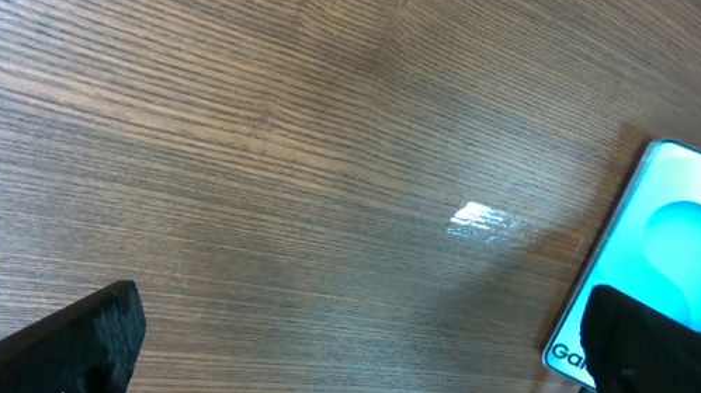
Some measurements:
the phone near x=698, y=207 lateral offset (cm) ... 18.0 right
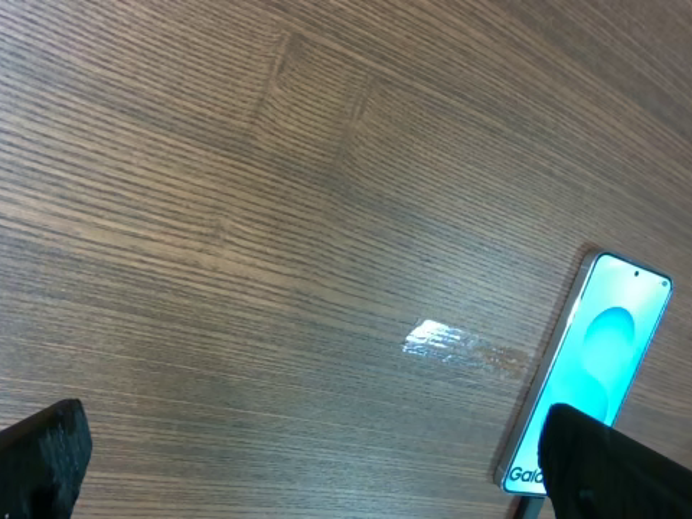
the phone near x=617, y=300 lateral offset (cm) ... 16.4 right
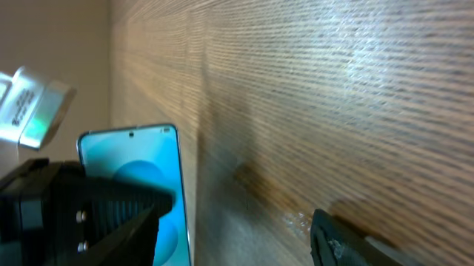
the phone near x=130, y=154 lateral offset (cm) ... 7.0 left
